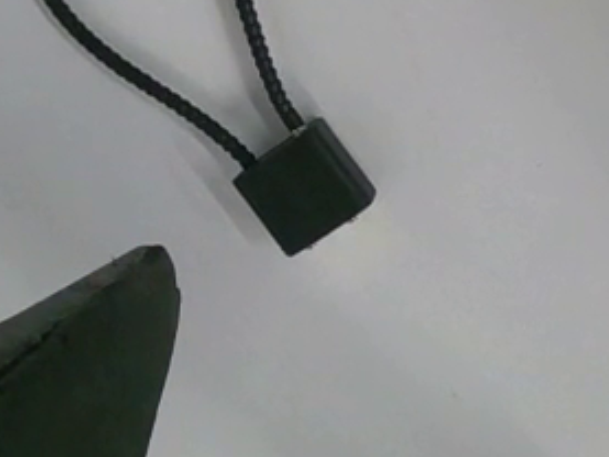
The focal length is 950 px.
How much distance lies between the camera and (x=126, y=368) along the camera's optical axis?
0.440 ft

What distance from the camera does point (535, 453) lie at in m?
0.342

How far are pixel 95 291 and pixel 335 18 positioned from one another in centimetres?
18.4

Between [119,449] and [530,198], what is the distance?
0.652 feet

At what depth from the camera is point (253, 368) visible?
13.85 inches

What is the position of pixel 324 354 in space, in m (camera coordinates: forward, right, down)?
(0.343, 0.008, 0.044)

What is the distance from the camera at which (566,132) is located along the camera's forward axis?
0.951ft

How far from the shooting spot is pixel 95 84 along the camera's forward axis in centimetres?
31.9

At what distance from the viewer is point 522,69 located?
0.933ft

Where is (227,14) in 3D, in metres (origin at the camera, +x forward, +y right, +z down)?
(0.299, -0.023, -0.067)

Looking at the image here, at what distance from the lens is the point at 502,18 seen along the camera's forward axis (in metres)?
0.280

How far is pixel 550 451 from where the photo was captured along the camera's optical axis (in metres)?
0.341

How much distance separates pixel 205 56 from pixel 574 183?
12.5 cm

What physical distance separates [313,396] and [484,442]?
2.53 inches

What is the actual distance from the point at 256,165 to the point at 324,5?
0.054m

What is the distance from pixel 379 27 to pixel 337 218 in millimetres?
61

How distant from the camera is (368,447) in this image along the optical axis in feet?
1.167

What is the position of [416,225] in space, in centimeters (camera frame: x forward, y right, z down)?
(31.5, 3.8, -0.1)
